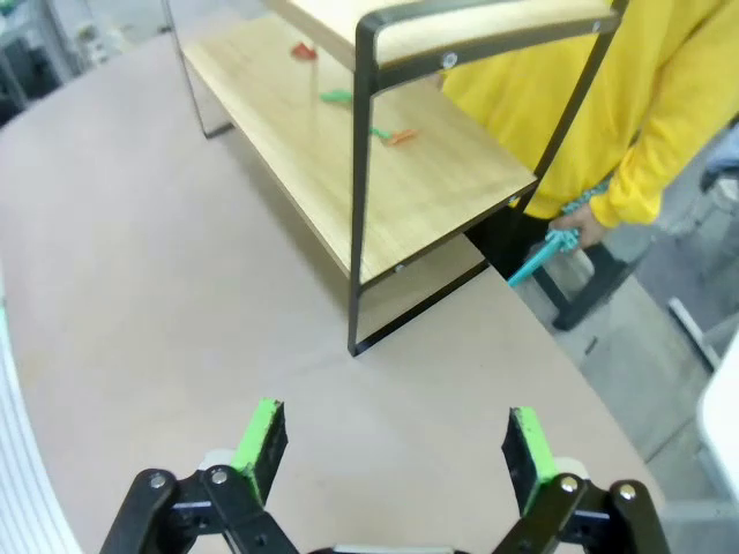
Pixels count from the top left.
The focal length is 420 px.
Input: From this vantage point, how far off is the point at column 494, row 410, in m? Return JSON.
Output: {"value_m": 0.419}
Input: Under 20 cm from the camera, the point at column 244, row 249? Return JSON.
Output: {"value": false}
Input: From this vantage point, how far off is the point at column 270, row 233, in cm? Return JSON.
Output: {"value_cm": 50.1}
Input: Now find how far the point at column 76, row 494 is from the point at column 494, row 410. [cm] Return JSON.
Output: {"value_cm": 48.1}
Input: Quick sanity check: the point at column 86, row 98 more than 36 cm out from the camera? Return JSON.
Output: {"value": true}
